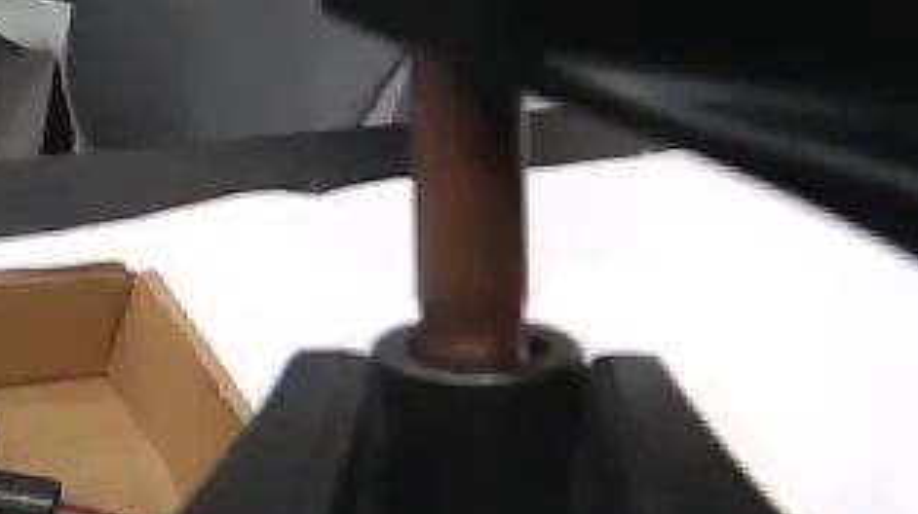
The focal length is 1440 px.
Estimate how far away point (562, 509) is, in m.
0.110
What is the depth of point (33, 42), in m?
1.366
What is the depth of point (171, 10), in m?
1.201
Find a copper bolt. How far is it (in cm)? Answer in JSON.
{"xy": [466, 118], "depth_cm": 11.0}
